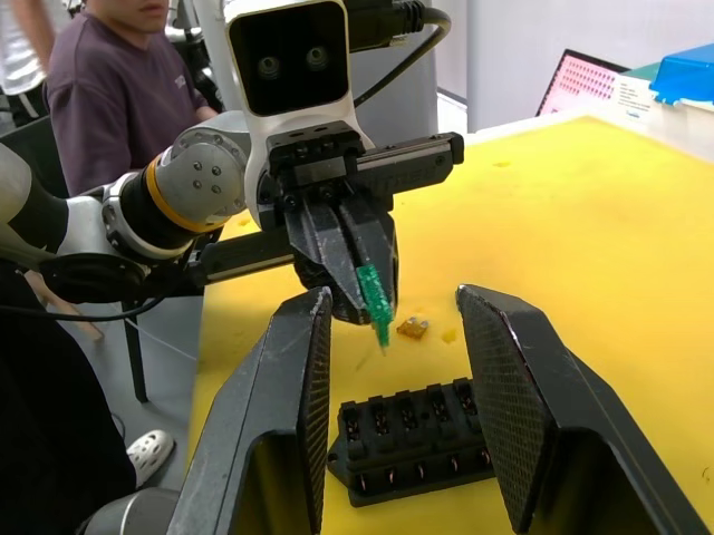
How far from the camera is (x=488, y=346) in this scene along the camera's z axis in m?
0.085

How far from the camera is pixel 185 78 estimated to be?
99.1 cm

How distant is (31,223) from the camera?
0.280 m

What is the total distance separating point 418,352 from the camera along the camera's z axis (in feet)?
0.985

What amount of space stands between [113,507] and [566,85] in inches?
45.44

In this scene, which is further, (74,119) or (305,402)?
(74,119)

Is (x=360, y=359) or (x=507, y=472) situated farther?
(x=360, y=359)

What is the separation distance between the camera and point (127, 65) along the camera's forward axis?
873mm

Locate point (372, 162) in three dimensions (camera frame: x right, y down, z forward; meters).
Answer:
(0.005, -0.038, 0.164)

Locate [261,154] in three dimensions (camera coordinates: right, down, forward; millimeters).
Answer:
(-40, -45, 180)

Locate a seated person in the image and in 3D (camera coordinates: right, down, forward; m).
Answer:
(124, 67), at (-0.467, -0.394, 0.864)

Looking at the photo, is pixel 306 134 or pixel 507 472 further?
pixel 306 134

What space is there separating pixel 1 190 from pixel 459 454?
0.302 m

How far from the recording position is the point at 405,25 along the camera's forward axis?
166mm

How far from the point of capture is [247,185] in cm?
18.6

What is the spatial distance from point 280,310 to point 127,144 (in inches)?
36.78

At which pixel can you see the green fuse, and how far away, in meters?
[374, 299], 0.111 meters

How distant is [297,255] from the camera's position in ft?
0.482
